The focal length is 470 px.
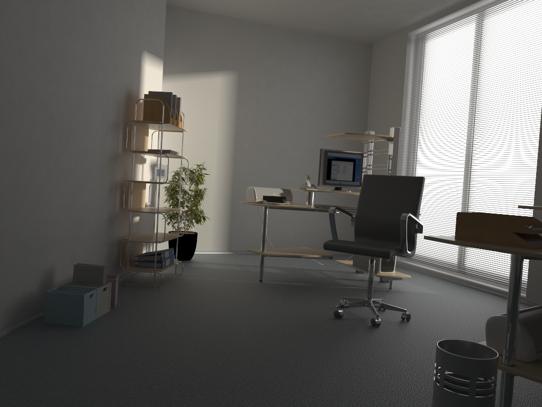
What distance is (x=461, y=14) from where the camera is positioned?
17.1 feet

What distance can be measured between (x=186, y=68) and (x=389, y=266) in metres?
3.39

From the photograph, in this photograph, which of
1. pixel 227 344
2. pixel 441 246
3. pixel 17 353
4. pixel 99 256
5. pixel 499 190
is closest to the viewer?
pixel 17 353

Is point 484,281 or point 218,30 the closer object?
point 484,281

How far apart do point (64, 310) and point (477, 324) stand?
2.81 meters

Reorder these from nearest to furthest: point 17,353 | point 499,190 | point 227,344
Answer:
point 17,353 → point 227,344 → point 499,190

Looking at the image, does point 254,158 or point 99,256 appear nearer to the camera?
point 99,256

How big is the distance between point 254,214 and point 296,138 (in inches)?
46.0

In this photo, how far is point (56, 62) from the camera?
2968 millimetres

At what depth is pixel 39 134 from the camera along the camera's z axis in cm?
283

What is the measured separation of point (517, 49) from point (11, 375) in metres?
4.79

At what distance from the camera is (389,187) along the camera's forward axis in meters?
3.63

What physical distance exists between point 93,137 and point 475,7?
4.13 metres

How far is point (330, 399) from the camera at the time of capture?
2044mm

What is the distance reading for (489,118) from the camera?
16.0 feet

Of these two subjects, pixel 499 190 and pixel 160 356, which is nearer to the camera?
pixel 160 356

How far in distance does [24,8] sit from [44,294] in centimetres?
171

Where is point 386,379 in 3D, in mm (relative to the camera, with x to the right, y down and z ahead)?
(563, 861, 2296)

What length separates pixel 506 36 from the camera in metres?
4.71

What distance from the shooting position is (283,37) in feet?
20.3

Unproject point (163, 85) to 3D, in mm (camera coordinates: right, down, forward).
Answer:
(-1295, -1430, 5673)

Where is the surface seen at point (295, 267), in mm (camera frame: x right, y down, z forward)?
(279, 724, 5327)

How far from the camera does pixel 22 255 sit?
2747 mm
